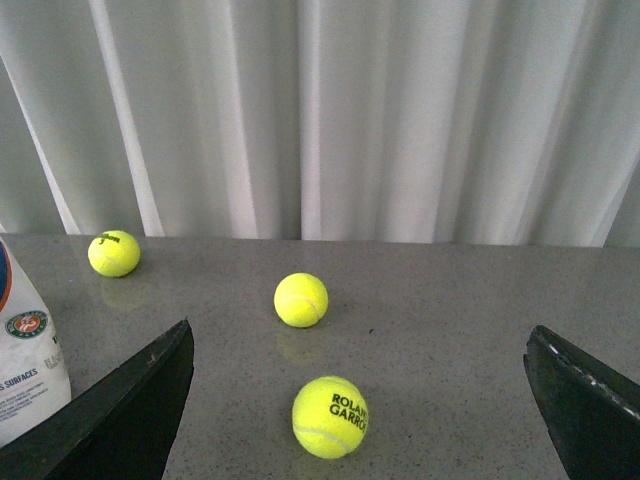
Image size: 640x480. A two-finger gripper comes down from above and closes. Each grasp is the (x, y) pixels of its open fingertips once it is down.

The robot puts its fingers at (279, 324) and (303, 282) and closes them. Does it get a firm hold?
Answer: Yes

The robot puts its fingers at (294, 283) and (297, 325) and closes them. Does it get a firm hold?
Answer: Yes

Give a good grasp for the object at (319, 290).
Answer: [[265, 300], [337, 302]]

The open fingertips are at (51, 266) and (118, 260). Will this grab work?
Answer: No

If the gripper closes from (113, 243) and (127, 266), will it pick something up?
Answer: Yes

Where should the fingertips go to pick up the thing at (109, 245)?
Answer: [[86, 264], [143, 245]]

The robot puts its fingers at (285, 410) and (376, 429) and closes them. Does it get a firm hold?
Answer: Yes

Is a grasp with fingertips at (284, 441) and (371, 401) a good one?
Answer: Yes

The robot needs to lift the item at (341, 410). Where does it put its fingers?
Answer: [[281, 416], [380, 422]]

